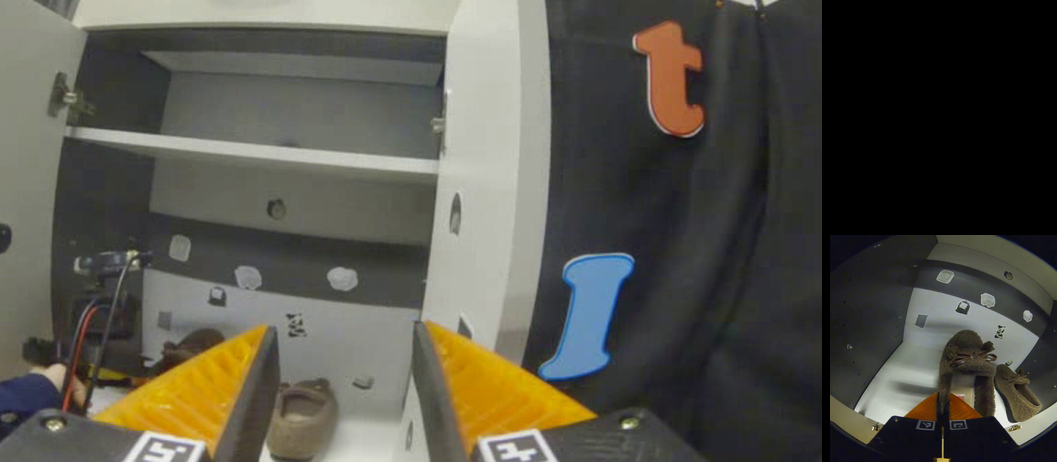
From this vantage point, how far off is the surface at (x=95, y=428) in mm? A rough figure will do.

66 millimetres

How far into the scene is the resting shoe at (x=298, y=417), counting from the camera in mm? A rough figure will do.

607 millimetres

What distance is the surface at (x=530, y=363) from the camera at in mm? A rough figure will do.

754 millimetres

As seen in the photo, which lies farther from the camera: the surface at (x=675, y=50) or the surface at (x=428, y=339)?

The surface at (x=675, y=50)

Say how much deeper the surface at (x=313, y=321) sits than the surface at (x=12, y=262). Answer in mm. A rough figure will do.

370 millimetres

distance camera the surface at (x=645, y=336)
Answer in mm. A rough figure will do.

720 millimetres

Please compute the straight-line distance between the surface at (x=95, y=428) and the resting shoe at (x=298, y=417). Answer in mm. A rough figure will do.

616 millimetres

